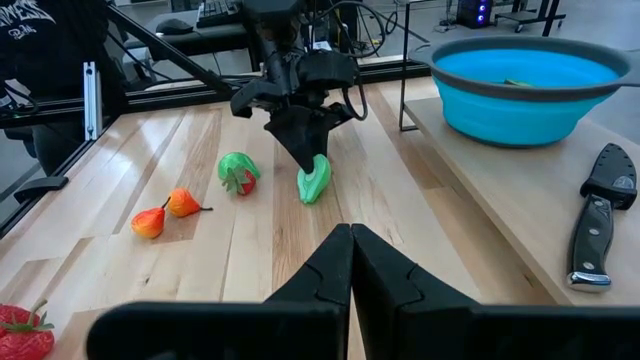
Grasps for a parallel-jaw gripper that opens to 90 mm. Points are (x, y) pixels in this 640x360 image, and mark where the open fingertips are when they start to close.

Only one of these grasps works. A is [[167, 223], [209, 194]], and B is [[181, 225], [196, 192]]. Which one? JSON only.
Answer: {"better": "B", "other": "blocked"}

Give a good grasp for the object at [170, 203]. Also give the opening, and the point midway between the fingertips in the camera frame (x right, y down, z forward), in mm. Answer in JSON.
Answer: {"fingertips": [[178, 228], [191, 190]], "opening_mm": 70, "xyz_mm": [-162, 32, 388]}

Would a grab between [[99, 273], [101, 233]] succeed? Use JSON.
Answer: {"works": false, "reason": "misses"}

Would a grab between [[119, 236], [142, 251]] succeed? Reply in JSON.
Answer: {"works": false, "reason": "slips"}

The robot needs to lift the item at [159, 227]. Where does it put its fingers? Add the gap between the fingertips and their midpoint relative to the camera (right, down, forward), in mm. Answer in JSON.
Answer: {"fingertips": [[128, 221], [180, 232]], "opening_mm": 73, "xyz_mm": [-189, 51, 365]}

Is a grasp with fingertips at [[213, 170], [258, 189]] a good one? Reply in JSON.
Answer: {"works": true}

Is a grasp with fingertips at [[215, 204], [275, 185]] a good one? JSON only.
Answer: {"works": false, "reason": "slips"}

